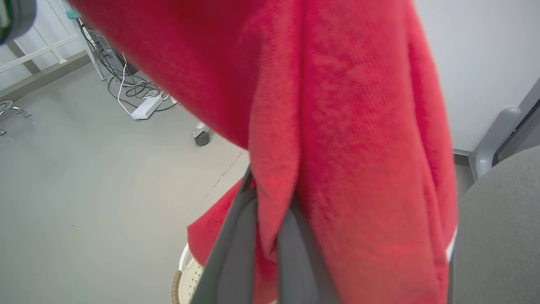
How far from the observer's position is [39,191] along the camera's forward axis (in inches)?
33.13

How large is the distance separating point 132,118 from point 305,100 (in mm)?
1313

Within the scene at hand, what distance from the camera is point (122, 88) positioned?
143.9 cm

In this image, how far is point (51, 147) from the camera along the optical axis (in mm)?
1064

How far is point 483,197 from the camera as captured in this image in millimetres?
339

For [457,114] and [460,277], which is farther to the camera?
[457,114]

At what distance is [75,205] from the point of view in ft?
2.461

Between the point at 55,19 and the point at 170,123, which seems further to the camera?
the point at 55,19

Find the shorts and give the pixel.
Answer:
(338, 126)

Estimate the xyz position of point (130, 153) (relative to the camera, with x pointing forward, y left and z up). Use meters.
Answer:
(0.913, 0.617, -0.011)

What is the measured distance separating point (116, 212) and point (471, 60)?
1097 millimetres

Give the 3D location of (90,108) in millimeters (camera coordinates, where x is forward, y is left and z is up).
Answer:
(1311, 1164, 283)

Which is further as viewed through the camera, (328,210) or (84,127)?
(84,127)

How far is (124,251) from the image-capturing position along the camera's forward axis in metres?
0.596

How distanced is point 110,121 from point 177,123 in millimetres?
457

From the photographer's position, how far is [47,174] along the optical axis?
91.0cm

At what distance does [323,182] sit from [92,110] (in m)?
1.698

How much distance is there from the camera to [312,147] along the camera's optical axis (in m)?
0.073
